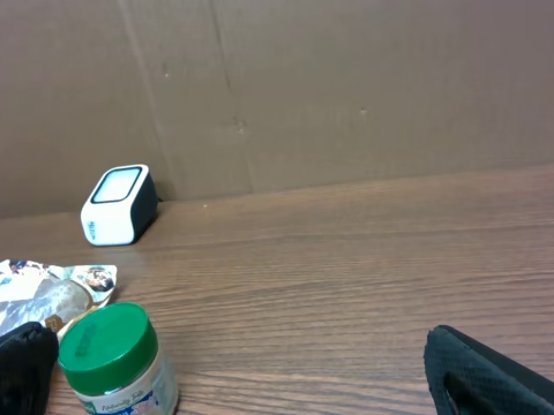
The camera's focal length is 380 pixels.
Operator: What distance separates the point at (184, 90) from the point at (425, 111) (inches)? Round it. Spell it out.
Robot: fifteen inches
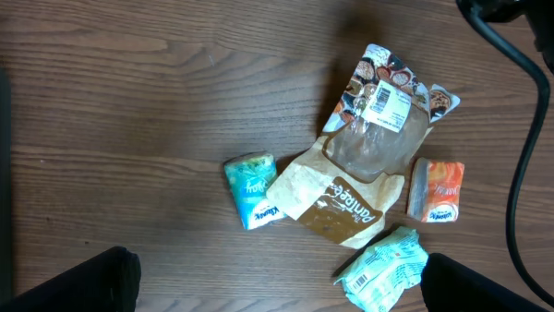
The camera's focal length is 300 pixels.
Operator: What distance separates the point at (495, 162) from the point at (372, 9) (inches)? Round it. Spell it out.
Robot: ten inches
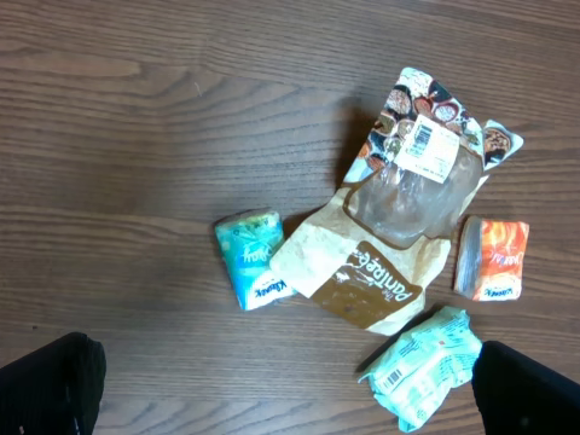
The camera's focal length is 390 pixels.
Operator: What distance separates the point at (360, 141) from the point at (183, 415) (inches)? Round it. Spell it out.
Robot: eleven inches
